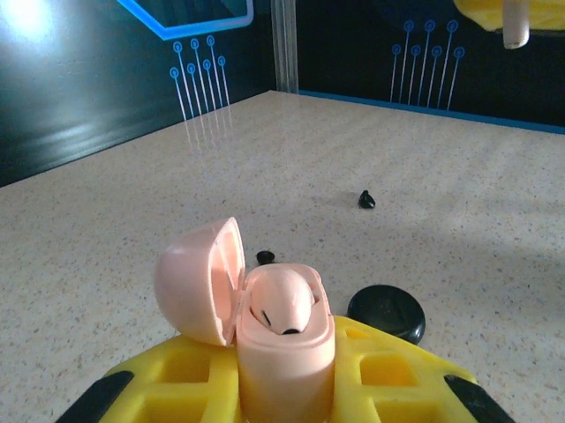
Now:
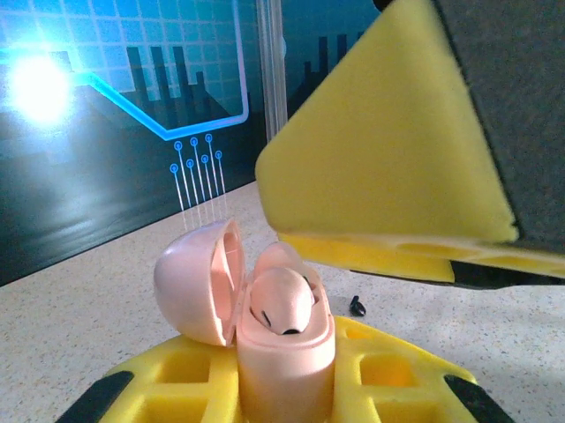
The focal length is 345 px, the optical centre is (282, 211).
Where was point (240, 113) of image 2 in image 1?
[244, 13]
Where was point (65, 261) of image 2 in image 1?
[67, 165]
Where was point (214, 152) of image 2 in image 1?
[216, 57]
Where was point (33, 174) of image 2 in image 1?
[22, 67]
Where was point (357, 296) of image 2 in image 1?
[366, 191]
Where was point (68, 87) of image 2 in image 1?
out of view
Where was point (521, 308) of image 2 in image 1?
[538, 202]
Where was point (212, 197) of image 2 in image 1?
[215, 108]
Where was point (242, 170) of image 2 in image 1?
[247, 80]
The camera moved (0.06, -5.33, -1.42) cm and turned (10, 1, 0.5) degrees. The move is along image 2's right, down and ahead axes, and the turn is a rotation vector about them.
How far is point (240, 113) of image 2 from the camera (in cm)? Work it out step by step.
Same point in image 1: (244, 13)
Lens distortion: small
Without the rotation = (244, 13) rotated by (-10, -1, -0.5) degrees = (240, 86)
Parallax in y = 86 - 113 = -27 px
Pixels from centre = 86 - 211 = -125 px
Depth = (focal length * move down - pixels from centre * move ahead) / parallax = (345 * (-5.33) - (-125) * (-1.42)) / (-27) = (-1838.85 - 177.5) / (-27) = -2016.35 / (-27) = 74.7 cm
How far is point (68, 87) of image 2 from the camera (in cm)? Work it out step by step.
Same point in image 1: out of view, so can't triangulate
Depth by eye ~ 48.6 cm
